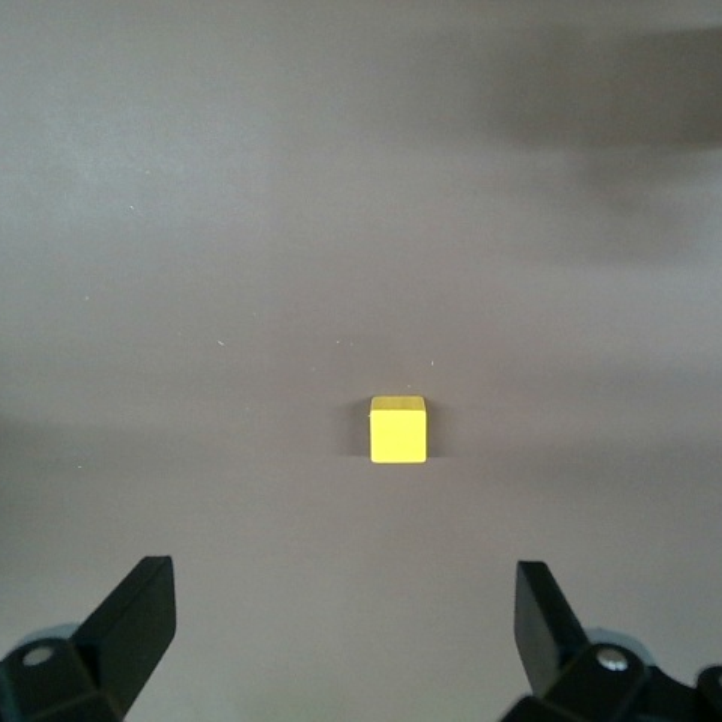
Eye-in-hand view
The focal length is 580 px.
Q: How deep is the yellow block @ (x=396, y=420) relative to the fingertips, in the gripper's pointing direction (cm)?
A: 34.7cm.
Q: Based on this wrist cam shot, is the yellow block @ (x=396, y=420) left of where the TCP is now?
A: No.
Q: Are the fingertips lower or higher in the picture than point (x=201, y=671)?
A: Higher.
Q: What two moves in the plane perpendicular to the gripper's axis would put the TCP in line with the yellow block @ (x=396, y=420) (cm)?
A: Right 2.1cm; down 3.1cm.
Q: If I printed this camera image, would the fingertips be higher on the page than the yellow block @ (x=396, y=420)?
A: No.
